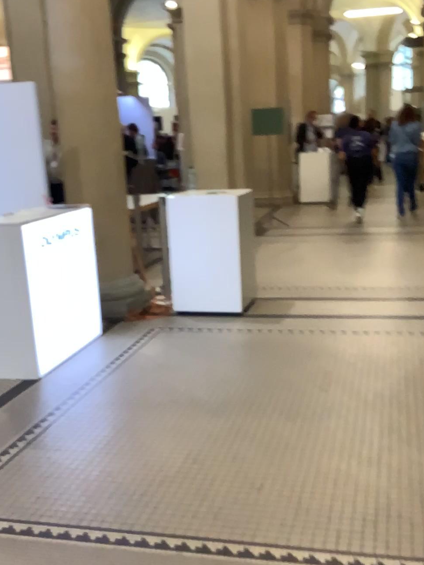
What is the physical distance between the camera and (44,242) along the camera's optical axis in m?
4.65

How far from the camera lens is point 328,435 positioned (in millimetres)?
3492

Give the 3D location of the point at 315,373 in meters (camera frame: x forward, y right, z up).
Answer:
(4.37, 0.64, -0.56)

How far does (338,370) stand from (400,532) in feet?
6.01

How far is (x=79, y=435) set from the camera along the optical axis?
367cm

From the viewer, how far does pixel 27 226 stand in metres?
4.46

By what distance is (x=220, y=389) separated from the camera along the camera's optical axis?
4204 millimetres

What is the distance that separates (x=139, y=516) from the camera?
2833 mm

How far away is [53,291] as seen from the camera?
4.77m

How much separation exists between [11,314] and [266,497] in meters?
2.26

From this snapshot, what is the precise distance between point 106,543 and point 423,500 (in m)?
1.27

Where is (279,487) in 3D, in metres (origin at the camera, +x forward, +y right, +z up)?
(3.01, 0.29, -0.88)

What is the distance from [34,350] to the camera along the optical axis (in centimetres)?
452

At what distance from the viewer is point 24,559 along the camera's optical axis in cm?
259

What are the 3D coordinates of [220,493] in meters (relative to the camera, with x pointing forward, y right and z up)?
(2.98, 0.04, -0.90)
